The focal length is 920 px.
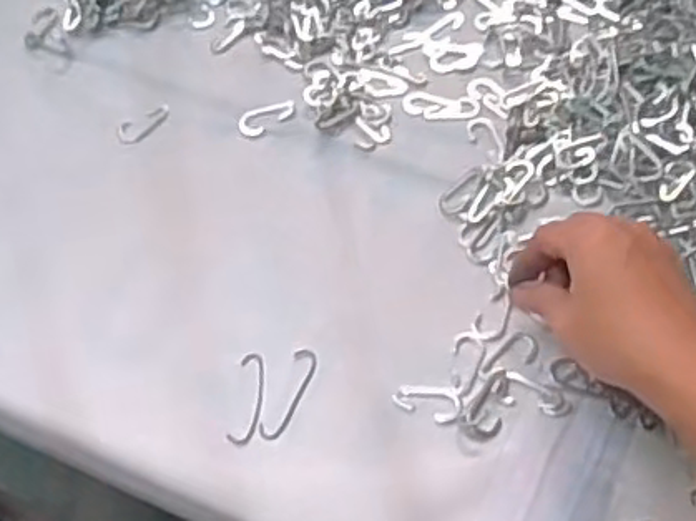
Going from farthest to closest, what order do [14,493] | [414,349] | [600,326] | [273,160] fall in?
[14,493], [273,160], [414,349], [600,326]

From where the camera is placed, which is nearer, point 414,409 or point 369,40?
point 414,409

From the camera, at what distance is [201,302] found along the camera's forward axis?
1.742 ft

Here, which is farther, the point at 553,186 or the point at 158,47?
the point at 158,47

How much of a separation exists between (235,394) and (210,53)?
0.851 ft

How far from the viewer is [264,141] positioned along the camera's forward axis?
59.1 cm

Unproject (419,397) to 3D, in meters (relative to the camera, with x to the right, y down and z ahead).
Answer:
(0.038, 0.073, 0.491)

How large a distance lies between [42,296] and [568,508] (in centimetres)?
31.5

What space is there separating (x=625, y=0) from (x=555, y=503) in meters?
0.36

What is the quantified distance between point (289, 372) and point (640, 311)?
7.59 inches

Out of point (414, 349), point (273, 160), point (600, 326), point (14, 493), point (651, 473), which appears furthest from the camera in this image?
point (14, 493)

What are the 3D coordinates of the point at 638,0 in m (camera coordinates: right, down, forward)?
(0.200, -0.179, 0.631)

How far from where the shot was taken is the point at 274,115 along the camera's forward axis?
60.1 cm

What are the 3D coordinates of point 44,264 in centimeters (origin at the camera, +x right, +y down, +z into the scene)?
(-18.0, 0.2, 55.3)

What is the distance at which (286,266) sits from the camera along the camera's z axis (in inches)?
21.21

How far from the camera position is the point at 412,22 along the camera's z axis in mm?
646

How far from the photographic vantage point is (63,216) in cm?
57.4

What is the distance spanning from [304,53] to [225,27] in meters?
0.07

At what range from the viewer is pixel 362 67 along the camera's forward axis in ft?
2.04

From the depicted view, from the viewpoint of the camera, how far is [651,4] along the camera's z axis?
0.62 meters

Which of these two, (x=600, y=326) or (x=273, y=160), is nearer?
(x=600, y=326)

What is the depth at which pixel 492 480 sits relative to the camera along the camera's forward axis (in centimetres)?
46.4

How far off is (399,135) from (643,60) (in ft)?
0.55
